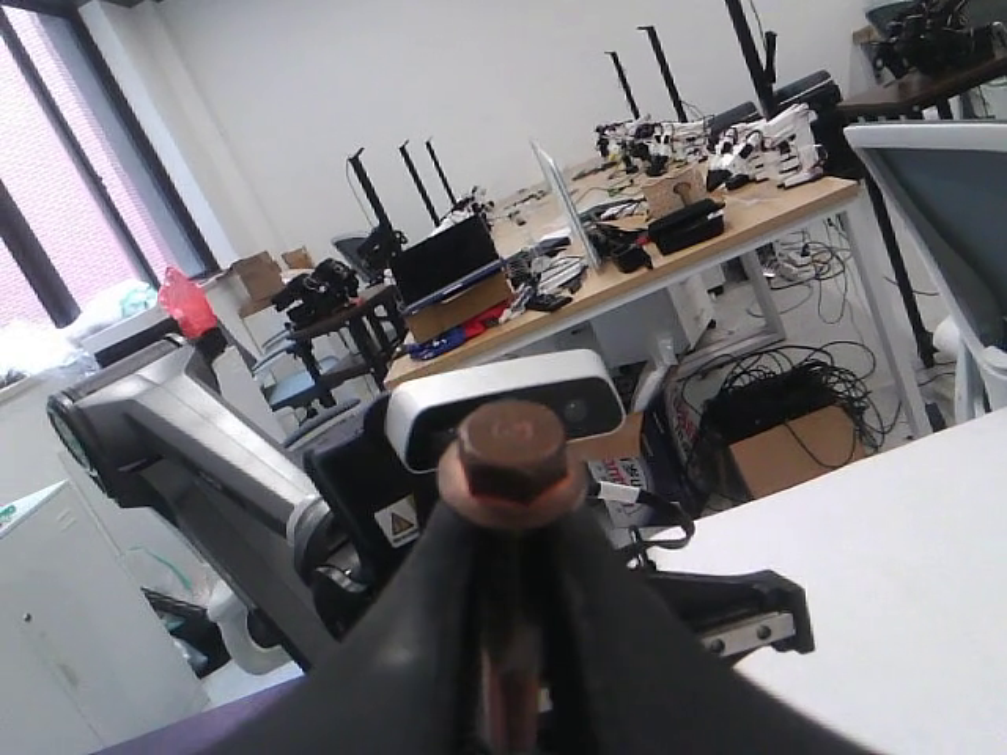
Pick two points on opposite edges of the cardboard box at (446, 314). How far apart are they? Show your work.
Physical size ≈ 27.7 cm
Edges: (412, 331), (508, 285)
Size in the image = sqrt((508 - 412)^2 + (331 - 285)^2) = 106 px
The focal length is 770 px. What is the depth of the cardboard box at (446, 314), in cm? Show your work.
Depth = focal length * physical size / size in the image = 770 * 27.7 / 106 = 201.2 cm
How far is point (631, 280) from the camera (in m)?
1.820
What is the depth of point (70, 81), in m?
3.942
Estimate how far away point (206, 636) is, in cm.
262.6
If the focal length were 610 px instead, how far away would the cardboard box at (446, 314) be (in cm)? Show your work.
Depth = focal length * physical size / size in the image = 610 * 27.7 / 106 = 159.4 cm
